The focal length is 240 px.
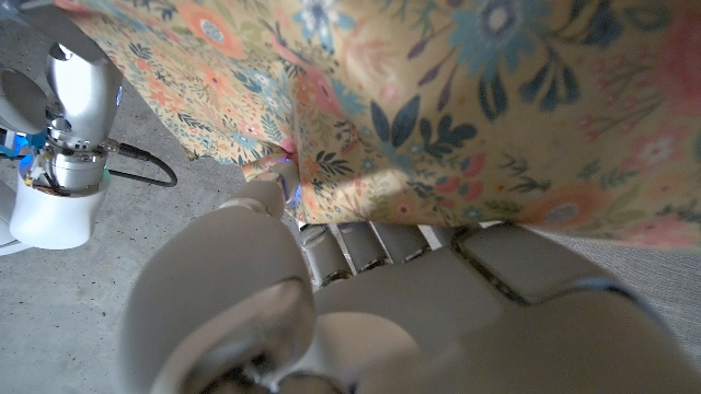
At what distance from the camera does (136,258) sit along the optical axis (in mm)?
739

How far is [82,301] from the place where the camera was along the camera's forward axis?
69.2 centimetres

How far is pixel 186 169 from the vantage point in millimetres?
771

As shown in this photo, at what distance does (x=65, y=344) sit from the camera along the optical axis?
2.253ft

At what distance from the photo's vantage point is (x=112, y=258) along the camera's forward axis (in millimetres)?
712

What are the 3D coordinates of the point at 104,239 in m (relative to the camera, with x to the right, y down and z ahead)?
(-0.688, 0.094, 0.696)

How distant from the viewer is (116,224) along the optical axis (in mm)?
706

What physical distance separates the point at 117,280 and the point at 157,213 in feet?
0.68

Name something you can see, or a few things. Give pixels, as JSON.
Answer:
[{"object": "floral wrapping paper", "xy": [493, 100]}]

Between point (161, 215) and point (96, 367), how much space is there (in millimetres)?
454

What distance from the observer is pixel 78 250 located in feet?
2.21

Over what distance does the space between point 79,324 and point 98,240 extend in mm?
230

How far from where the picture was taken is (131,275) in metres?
0.74

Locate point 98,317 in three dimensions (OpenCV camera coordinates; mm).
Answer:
(-725, 309, 714)
